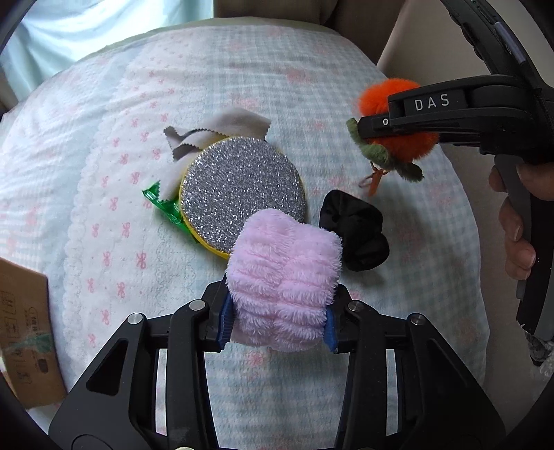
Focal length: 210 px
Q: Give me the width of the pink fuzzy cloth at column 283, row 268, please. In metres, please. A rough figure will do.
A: About 0.04 metres
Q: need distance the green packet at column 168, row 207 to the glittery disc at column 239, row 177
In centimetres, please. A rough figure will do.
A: About 7 centimetres
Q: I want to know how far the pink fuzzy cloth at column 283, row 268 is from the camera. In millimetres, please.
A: About 84 millimetres
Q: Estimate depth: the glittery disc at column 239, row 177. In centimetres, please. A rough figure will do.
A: About 17 centimetres
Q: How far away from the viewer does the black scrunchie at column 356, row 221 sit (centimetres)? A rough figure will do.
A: About 16 centimetres
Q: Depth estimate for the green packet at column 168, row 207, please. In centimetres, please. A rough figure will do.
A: About 17 centimetres
